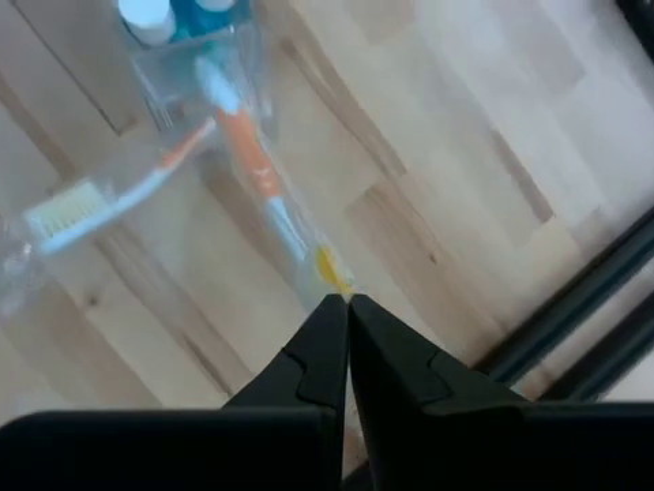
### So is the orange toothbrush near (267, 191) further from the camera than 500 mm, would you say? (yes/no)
No.

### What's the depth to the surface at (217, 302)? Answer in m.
0.295 m.

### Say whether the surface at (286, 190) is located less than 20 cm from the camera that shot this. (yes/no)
No.

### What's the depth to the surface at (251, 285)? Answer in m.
0.300 m.

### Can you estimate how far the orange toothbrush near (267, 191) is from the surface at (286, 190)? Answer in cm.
1.3 cm.

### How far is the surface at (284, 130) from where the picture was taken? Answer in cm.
30.2 cm.

